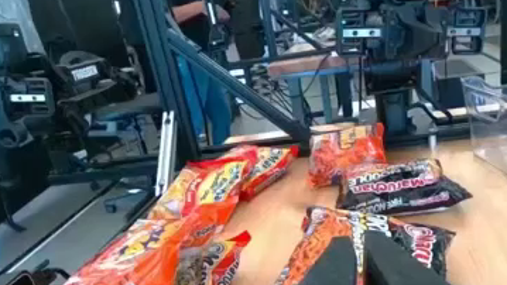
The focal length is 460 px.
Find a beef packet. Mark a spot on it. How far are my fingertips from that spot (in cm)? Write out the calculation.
Where the fingertips would meet: pixel (346, 263), depth ~ 10.9 cm
Beef packet: pixel (390, 189), depth ~ 50.9 cm
Ahead = object depth - fingertip depth = 50.9 - 10.9 = 40.0 cm
Right of the fingertips ~ 8.8 cm
Down from the fingertips ~ -1.4 cm
Straight-line distance = sqrt(ahead**2 + right**2 + down**2) = sqrt(40.0**2 + 8.8**2 + (-1.4)**2) = 41.0 cm
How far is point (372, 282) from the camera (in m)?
0.086
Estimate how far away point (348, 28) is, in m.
0.546
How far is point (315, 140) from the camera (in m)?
0.716
